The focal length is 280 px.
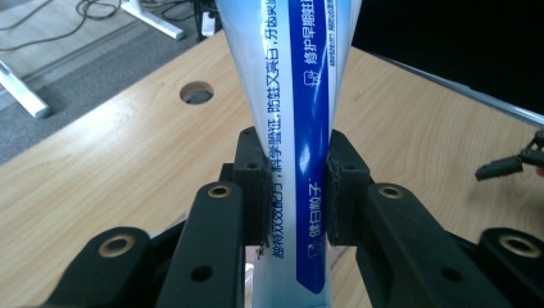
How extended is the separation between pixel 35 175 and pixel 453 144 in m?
0.511

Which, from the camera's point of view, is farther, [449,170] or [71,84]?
[71,84]

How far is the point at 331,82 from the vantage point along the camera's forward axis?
87 millimetres

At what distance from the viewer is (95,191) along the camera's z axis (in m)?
0.304

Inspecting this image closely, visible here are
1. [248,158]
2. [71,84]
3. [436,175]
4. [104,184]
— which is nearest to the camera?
[248,158]

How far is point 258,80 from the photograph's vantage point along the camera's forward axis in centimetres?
8.7

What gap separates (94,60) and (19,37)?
0.445 m

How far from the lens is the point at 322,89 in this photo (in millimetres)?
86

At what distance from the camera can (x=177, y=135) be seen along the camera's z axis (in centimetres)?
35.3

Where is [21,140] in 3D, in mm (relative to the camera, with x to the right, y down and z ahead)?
(-953, -49, 1053)

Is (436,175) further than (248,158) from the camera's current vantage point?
Yes

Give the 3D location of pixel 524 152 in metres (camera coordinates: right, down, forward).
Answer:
(0.258, -0.001, 0.280)

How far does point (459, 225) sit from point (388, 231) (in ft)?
0.984

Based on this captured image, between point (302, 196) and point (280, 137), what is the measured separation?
0.066 ft

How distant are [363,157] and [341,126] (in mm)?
53

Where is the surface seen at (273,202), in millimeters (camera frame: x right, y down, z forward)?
(1, 16, 90)

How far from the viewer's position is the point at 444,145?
36.0 cm

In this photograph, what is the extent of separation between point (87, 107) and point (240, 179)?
133.5cm

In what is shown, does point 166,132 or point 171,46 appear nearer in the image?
point 166,132

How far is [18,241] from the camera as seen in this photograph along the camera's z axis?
10.65 inches

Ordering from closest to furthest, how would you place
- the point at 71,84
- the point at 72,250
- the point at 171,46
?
the point at 72,250
the point at 71,84
the point at 171,46

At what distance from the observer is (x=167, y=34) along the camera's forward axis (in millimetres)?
1461

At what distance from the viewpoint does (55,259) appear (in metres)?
0.263
